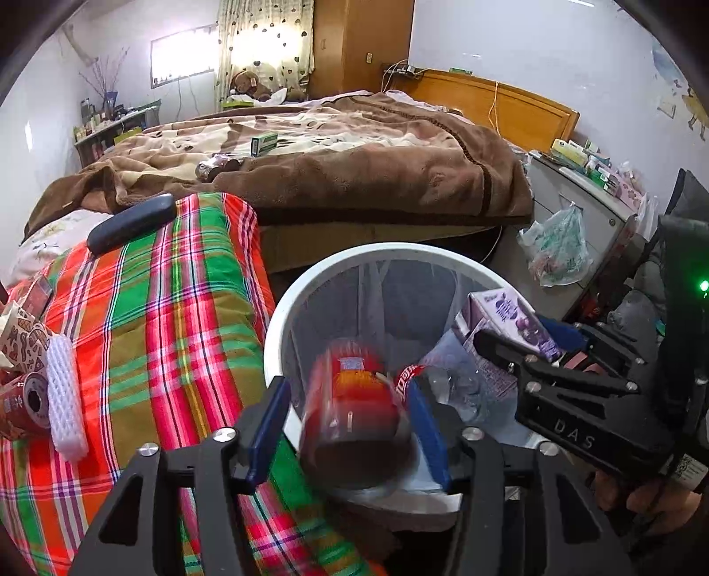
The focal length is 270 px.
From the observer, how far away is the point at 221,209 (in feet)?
1.077

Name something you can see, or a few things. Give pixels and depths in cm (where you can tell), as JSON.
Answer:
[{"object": "plaid-covered table", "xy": [177, 310], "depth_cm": 19.1}, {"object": "red can", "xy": [350, 399]}]

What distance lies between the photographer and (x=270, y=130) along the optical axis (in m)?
0.885

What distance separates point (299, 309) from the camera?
21.5 centimetres

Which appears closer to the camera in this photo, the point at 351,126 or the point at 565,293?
the point at 565,293

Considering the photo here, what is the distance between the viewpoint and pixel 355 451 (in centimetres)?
9.5

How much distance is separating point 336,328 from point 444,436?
20.7cm

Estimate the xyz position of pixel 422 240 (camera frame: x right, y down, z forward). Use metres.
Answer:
(0.203, -0.200, 0.740)

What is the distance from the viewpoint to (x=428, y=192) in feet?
2.089

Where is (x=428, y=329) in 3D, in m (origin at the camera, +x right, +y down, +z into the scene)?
(0.093, 0.023, 0.320)

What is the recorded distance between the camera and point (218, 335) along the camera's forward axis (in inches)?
7.16

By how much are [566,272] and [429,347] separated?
66.3cm

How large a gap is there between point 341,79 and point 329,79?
226 mm

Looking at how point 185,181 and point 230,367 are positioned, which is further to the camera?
point 185,181

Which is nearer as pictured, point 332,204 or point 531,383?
point 531,383

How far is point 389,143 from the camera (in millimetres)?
749

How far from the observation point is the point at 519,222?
754 millimetres

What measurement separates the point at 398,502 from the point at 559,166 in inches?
37.25
